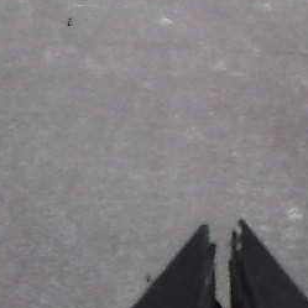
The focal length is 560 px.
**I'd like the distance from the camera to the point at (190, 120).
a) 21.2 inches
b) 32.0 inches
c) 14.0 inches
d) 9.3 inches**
c

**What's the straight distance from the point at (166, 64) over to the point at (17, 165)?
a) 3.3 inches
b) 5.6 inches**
b

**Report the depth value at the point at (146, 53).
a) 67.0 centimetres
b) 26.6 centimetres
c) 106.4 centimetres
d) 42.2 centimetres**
d

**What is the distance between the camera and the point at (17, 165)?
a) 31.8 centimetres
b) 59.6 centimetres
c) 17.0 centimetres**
a

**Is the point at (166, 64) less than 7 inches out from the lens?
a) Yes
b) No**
b

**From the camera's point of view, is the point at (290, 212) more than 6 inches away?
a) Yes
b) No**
a

